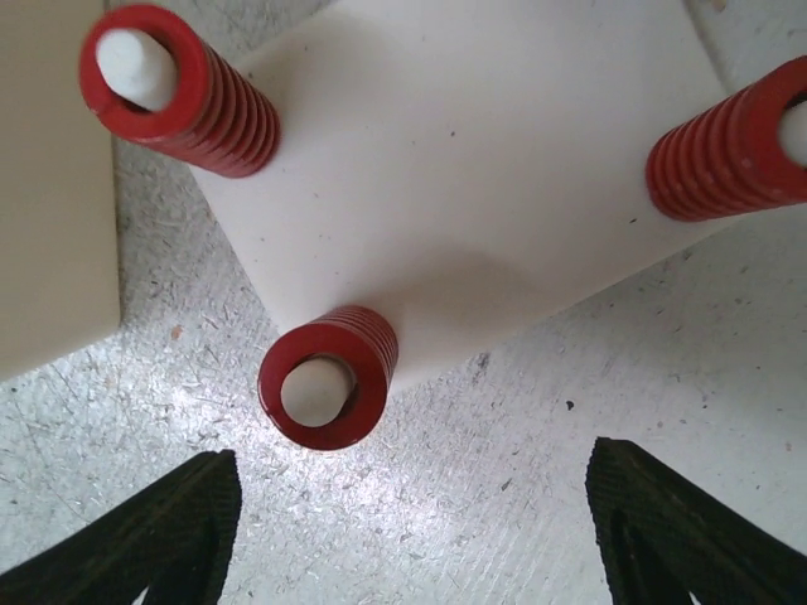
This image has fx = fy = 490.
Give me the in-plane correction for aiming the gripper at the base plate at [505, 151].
Right 32 mm, up 43 mm
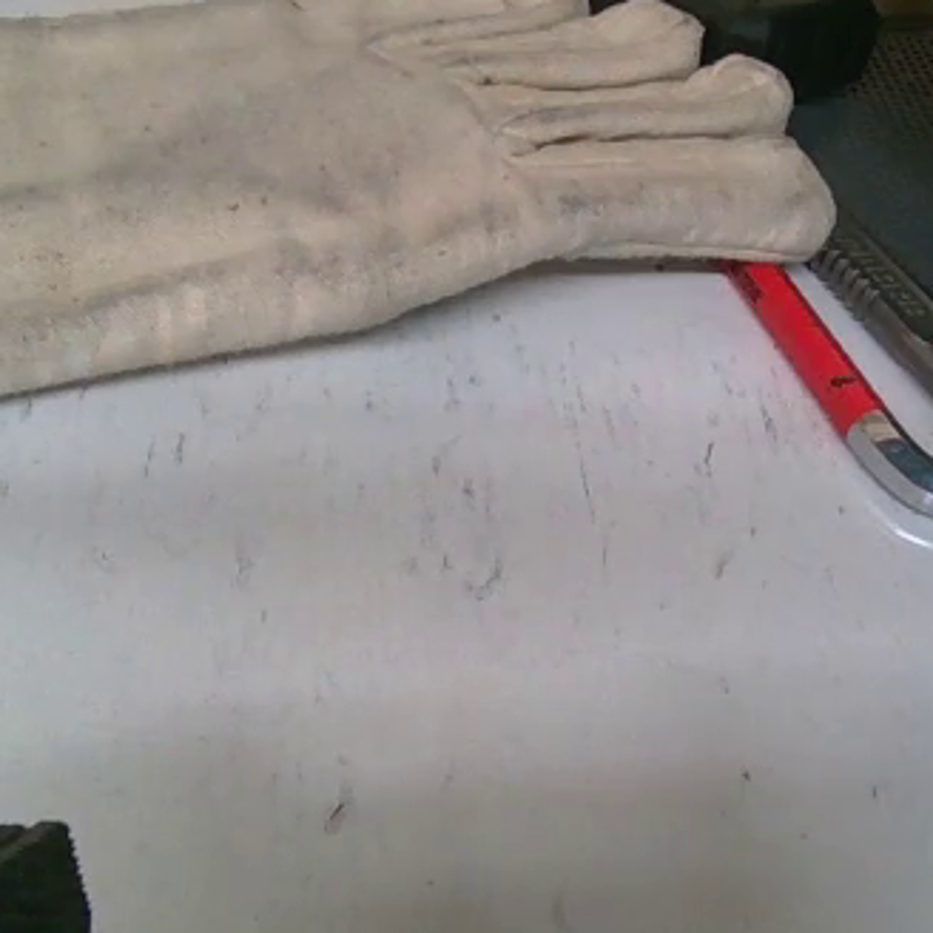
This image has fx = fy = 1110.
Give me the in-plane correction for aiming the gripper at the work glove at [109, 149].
Left 108 mm, up 30 mm
